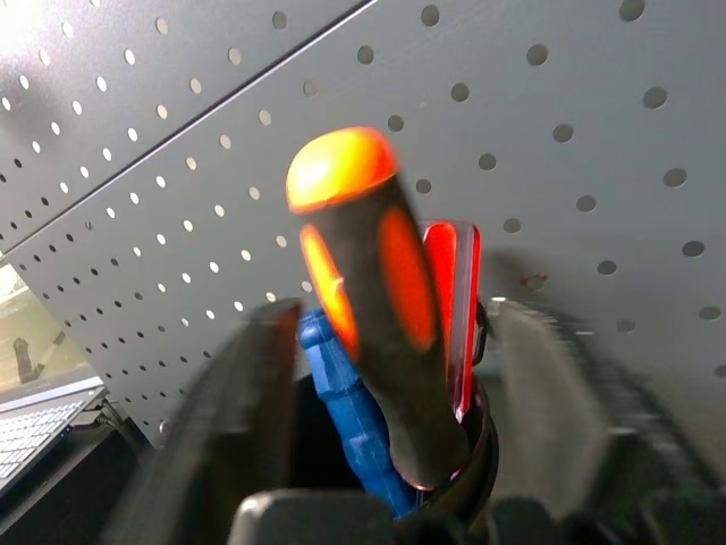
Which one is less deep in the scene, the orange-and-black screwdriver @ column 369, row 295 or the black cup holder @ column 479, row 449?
The orange-and-black screwdriver.

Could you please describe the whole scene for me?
A dark round holder contains several handled items, including an orange-and-black one, a blue one and a red one. Behind them is a grey panel with rows of round holes, and blurry gripper fingers reach in from the bottom. Part of a keyboard is visible at the left edge.

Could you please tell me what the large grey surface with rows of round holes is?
A perforated panel, like a pegboard

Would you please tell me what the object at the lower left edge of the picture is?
A light-coloured keyboard, probably a laptop's

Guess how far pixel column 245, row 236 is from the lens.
Roughly 23.0 cm.

